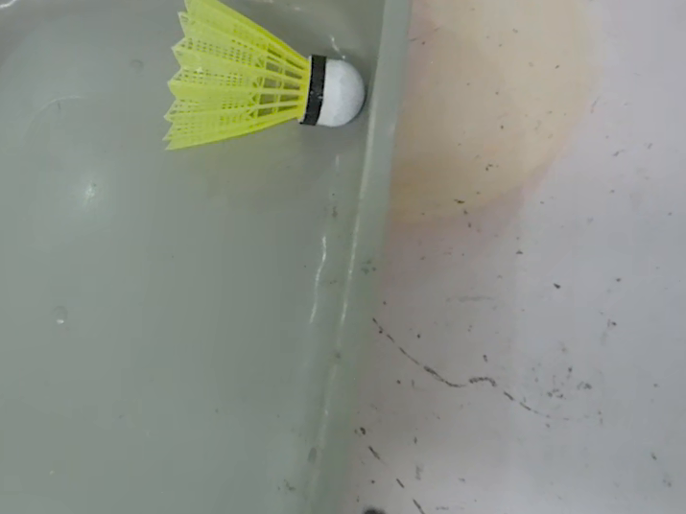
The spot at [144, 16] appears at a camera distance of 30 cm.
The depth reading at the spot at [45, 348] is 26 cm.
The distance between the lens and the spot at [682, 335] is 25 cm.
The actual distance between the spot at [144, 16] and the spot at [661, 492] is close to 27 cm.
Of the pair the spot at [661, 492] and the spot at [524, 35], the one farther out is the spot at [524, 35].
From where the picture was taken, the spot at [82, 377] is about 25 cm away.
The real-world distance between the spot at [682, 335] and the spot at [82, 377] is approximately 21 cm.
